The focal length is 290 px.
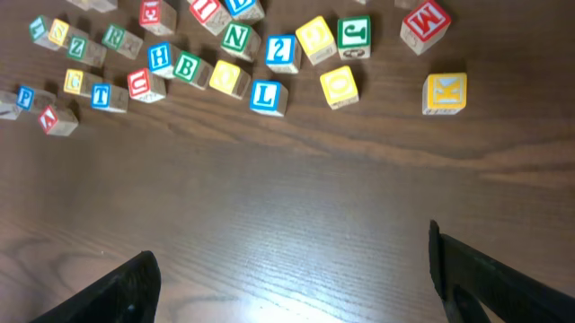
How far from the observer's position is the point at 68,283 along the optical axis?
41.1 centimetres

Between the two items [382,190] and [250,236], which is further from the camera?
[250,236]

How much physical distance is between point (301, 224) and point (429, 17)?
0.758 ft

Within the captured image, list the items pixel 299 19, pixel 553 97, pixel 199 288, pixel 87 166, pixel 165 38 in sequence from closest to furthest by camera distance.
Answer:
pixel 553 97 < pixel 299 19 < pixel 199 288 < pixel 165 38 < pixel 87 166

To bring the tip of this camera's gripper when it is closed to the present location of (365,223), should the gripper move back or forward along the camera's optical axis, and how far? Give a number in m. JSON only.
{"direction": "forward", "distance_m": 0.199}

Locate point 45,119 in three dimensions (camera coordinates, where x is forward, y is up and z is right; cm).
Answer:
(39.4, 5.5, -32.7)

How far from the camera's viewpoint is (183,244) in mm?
356

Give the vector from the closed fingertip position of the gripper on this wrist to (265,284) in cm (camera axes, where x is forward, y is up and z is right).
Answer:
(22.8, -10.4, -2.1)

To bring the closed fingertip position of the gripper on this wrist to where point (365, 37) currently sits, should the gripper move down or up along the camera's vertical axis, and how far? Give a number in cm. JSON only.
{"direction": "up", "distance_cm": 14.9}

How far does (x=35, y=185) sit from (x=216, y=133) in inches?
12.49

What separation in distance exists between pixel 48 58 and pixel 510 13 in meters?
0.59

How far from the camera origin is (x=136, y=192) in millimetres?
380

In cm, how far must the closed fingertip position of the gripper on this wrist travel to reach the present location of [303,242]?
22.5

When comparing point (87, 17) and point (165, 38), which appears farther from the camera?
point (87, 17)

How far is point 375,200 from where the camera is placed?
11.50 inches

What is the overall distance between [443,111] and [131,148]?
369mm

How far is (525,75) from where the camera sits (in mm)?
258

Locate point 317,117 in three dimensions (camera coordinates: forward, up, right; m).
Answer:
(0.312, 0.046, 0.035)

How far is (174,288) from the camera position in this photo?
358 mm

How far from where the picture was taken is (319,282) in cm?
30.5

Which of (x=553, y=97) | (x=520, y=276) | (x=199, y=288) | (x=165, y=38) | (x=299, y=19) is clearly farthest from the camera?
(x=165, y=38)

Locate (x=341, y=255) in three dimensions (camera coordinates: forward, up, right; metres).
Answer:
(0.300, -0.098, 0.059)

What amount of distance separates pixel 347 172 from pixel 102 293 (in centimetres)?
25.6

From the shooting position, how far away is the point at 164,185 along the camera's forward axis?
1.204ft

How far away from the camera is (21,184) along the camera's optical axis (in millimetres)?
446

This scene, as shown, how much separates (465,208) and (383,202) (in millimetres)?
73

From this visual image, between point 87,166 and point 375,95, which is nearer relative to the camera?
point 375,95
